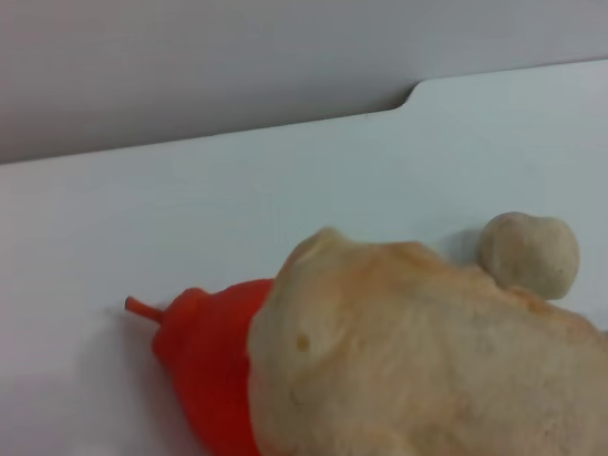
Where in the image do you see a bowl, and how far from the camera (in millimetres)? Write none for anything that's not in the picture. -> none
What depth would a depth sensor at the camera report for the red pepper? Write none for anything that's not in the picture. -> ~261 millimeters
